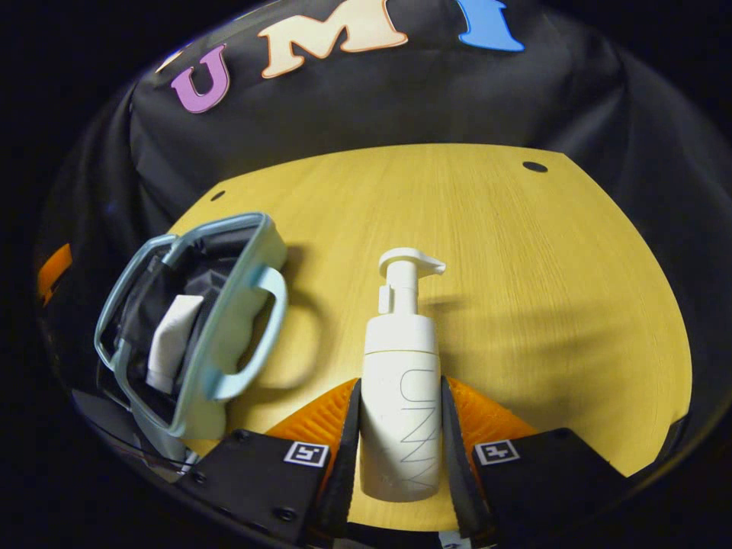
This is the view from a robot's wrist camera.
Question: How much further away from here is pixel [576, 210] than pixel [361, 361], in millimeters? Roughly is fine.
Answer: 57

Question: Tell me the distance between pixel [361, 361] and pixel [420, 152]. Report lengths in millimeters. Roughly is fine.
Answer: 525

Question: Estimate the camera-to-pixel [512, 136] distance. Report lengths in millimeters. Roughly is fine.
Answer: 467

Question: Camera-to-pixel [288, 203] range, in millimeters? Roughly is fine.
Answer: 458

